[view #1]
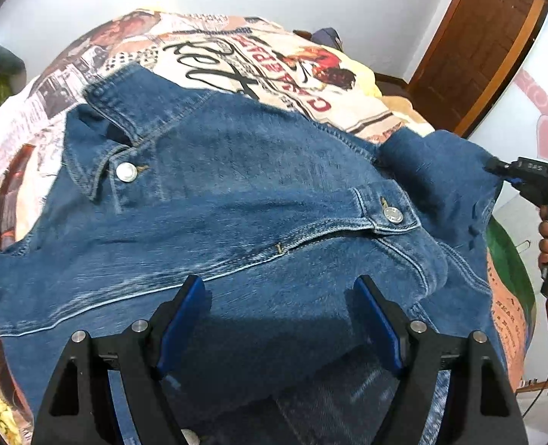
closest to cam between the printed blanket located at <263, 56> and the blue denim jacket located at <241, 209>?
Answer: The blue denim jacket
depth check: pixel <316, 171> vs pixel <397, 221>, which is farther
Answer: Pixel <316, 171>
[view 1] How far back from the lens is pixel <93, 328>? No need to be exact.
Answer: Approx. 11 centimeters
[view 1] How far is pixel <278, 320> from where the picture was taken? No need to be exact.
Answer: Approx. 13 centimeters
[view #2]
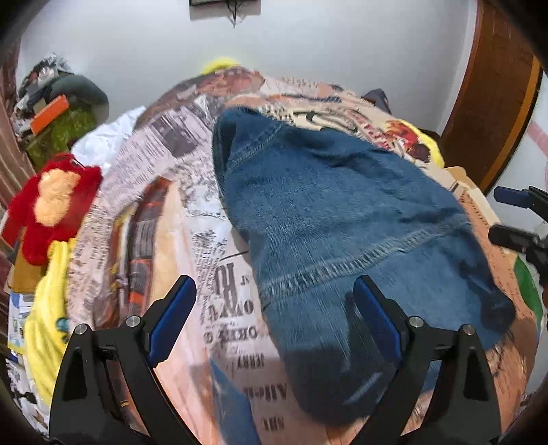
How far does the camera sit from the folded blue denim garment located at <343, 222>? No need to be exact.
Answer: Approx. 16 centimeters
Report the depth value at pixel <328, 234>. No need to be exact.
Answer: Approx. 16 centimeters
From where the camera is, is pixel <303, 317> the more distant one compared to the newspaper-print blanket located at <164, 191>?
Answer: No
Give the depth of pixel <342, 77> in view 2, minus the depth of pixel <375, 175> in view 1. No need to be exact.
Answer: 98 centimeters
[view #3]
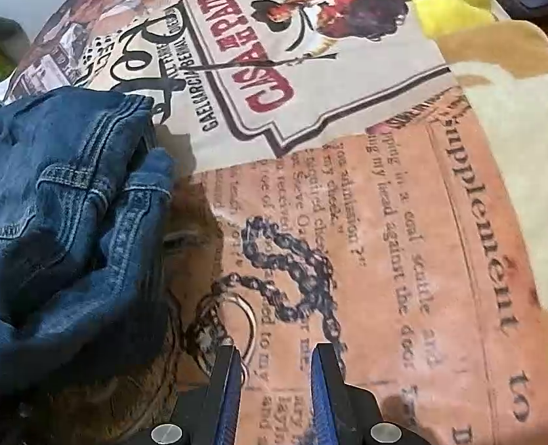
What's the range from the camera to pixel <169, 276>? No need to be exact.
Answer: Approx. 26 centimeters
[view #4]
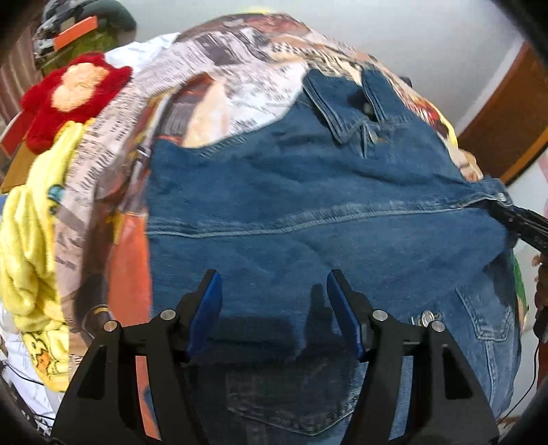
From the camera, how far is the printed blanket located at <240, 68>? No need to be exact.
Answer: Approx. 31 centimeters
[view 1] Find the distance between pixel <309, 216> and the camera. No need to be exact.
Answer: Approx. 16 centimeters
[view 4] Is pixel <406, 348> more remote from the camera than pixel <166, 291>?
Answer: No
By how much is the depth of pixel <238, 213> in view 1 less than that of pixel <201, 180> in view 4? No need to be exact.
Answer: 3 centimeters
